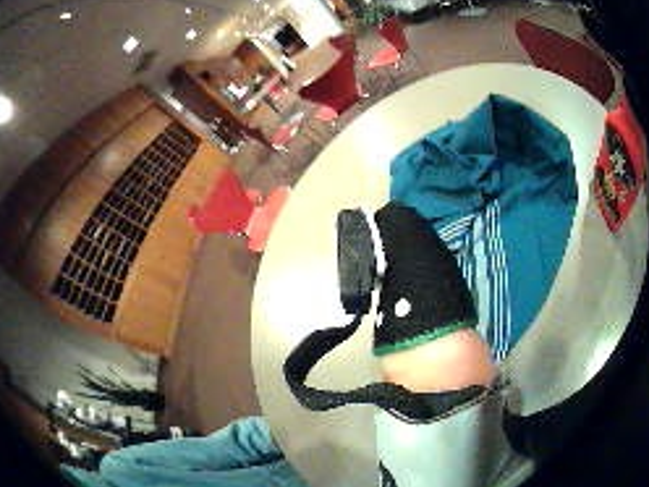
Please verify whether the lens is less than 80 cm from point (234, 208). nope
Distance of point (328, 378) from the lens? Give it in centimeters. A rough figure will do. Somewhere near 30 cm.
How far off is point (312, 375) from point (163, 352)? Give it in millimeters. Roughly 2929 mm in a straight line.
